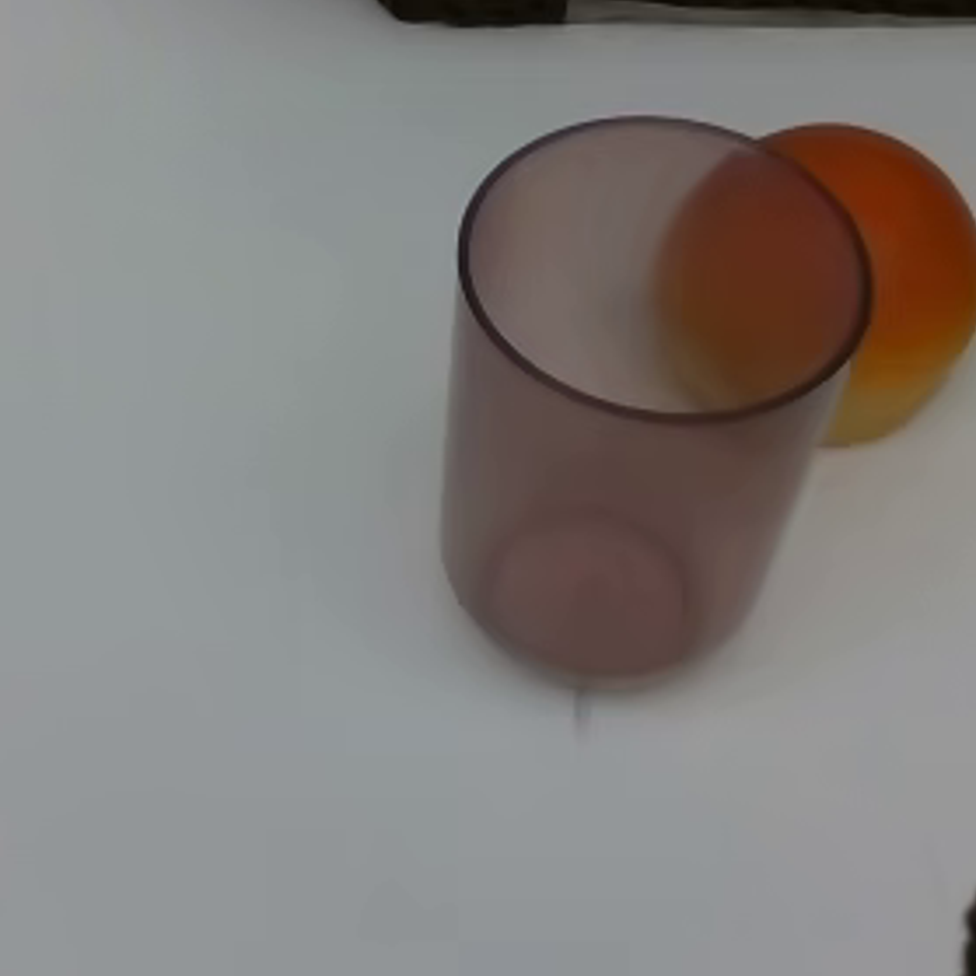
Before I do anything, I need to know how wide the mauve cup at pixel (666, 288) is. approx. 0.064 meters
